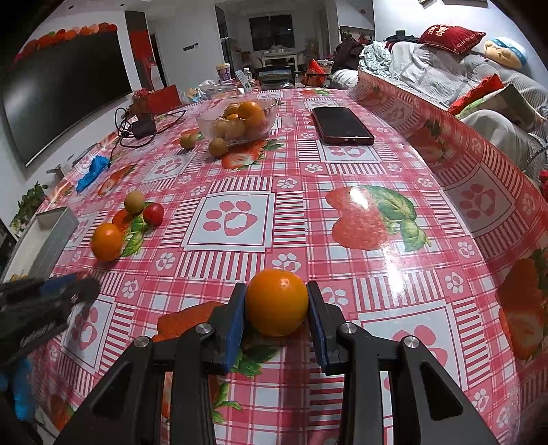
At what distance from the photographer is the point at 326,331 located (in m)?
0.074

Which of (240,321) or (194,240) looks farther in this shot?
(194,240)

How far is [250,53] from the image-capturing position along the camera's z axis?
13.146 ft

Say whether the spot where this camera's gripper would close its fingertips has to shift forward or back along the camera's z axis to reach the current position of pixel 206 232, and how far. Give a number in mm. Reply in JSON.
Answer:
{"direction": "forward", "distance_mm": 42}

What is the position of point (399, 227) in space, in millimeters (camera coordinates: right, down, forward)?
(102, -5, 154)

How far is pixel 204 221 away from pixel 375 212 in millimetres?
151

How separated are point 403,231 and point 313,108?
1.033 ft

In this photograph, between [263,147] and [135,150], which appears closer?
[263,147]

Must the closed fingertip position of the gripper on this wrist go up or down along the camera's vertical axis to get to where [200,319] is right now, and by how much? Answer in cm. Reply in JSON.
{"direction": "down", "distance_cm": 1.8}

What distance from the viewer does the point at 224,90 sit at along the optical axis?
0.795 m

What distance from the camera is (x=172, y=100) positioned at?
220.5 cm

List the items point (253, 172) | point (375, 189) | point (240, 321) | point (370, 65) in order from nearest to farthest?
point (240, 321) → point (375, 189) → point (253, 172) → point (370, 65)

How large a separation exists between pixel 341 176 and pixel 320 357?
0.182m

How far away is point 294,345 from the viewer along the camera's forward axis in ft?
0.351

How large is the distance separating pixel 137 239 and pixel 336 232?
186 millimetres

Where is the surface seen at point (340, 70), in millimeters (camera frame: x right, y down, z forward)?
(764, -1968, 1885)

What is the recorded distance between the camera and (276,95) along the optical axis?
493mm

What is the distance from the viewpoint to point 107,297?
0.443 ft

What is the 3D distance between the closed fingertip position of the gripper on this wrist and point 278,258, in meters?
0.027

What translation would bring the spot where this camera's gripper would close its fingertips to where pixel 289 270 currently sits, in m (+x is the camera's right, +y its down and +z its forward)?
(0.008, -0.012, 0.012)

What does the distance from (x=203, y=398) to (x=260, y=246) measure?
11.9 cm

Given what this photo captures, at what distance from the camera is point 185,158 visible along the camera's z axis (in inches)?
11.12

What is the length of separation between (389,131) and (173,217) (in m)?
0.334

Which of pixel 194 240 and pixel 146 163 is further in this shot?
pixel 146 163

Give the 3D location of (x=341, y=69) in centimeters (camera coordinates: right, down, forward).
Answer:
(78.6, -198.8, 188.8)

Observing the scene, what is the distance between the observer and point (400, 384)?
5.1 centimetres

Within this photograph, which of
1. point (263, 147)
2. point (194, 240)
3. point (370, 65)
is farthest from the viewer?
point (370, 65)
